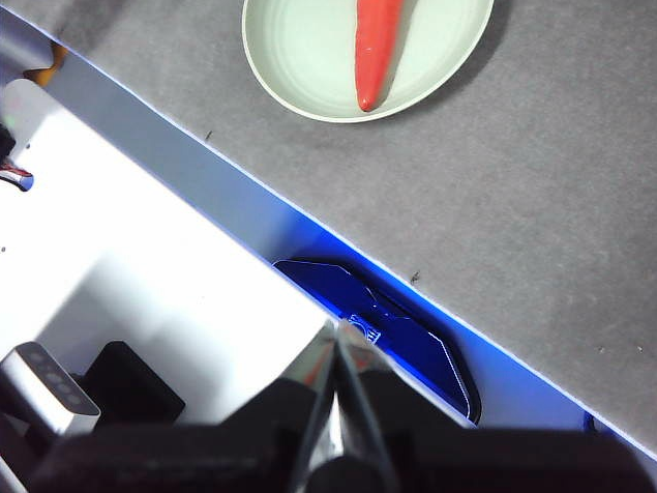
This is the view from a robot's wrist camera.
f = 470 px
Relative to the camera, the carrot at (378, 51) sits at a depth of 34 centimeters.
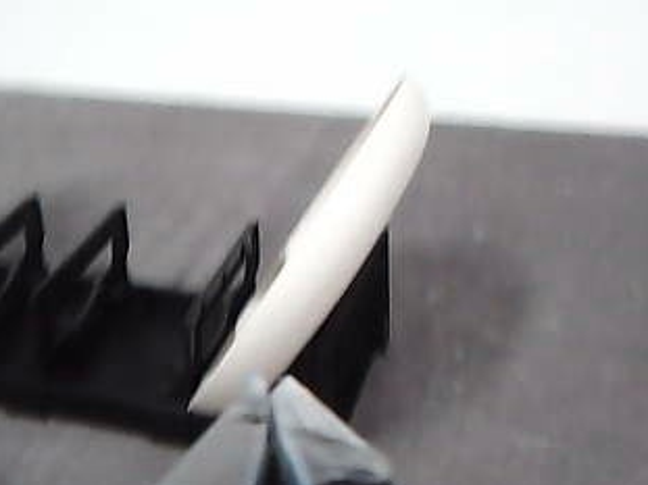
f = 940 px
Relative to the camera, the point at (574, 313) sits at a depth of 58 centimeters.
